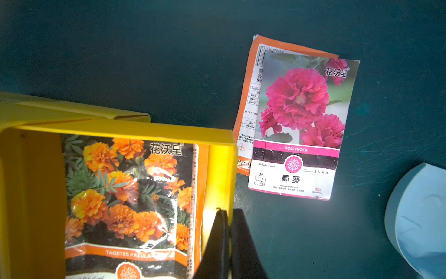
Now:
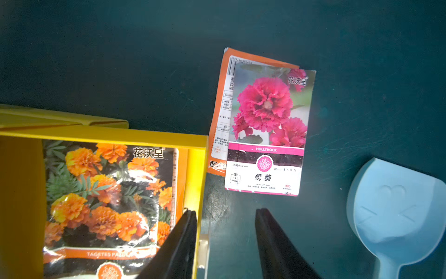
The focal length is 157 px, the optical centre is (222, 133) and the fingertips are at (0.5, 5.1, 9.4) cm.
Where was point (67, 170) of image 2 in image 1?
[85, 165]
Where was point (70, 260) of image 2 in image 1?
[90, 257]
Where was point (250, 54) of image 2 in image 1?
[282, 42]
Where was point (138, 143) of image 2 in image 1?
[155, 138]
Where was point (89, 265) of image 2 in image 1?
[108, 263]
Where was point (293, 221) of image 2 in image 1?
[321, 226]
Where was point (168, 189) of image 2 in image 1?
[187, 189]
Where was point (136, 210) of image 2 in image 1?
[154, 210]
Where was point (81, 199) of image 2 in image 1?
[99, 196]
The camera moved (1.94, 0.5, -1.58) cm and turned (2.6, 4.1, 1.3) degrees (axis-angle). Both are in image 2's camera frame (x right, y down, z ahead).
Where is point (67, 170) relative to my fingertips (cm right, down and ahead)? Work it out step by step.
Match in image 1: (85, 165)
Lens distortion: small
Corrected for the turn = (85, 165) rotated by (-2.6, -4.1, -1.3) degrees = (63, 179)
Shift in y = 179 − 170 = 9 px, too small to triangulate
Estimated depth ≈ 14.0 cm
Right of the camera = (x − centre x) × depth / focal length = (67 − 222) × 14.0 / 157 = -13.8 cm
Down from the camera = (y − centre y) × depth / focal length = (170 − 133) × 14.0 / 157 = 3.3 cm
From the fingertips = (right, down, depth) − fingertips = (-13.8, 3.3, 14.0) − (0.5, 5.1, 9.4) = (-14.3, -1.8, 4.6) cm
Would the fingertips close on that exact spot? no
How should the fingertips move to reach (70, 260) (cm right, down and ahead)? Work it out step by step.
Match in image 1: (90, 257)
Lens distortion: small
Corrected for the turn = (90, 257) rotated by (-2.6, -4.1, -1.3) degrees = (67, 282)
Shift in y = 282 − 260 = 22 px
Pixels from centre = 282 − 133 = 149 px
Depth = (focal length × move down − pixels from centre × move ahead) / shift = (157 × 0.5 − 149 × (-1.58)) / 22 = (78.5 − (-235.42)) / 22 = 313.92 / 22 = 14.3 cm
Right of the camera ≈ -13.8 cm
Down from the camera ≈ 10.9 cm
From the fingertips = (right, down, depth) − fingertips = (-13.8, 10.9, 14.3) − (0.5, 5.1, 9.4) = (-14.3, 5.8, 4.9) cm
Would the fingertips close on that exact spot? no
